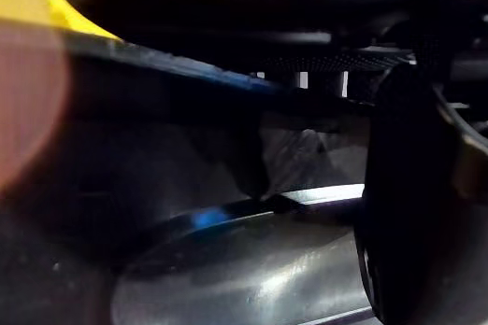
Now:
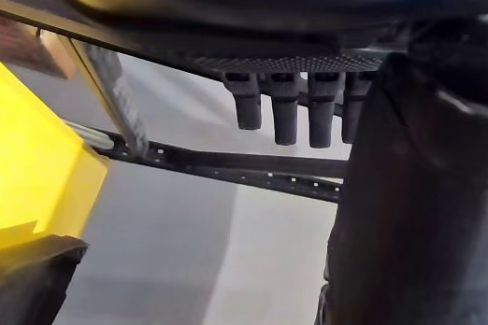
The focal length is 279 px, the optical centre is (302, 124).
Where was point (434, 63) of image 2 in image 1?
on the gripper
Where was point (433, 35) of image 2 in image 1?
on the gripper
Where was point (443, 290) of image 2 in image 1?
moved
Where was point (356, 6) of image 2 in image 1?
on the gripper
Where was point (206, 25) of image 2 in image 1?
on the gripper
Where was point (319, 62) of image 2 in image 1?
on the gripper
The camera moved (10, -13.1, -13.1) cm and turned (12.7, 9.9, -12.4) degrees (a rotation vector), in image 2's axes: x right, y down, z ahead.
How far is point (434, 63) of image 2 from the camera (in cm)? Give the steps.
Same point in image 1: it moves with the camera, so can't triangulate
Depth by eye ~ 5.4 cm
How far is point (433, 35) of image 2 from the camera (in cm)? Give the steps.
Same point in image 1: it moves with the camera, so can't triangulate
Depth by eye ~ 5.3 cm
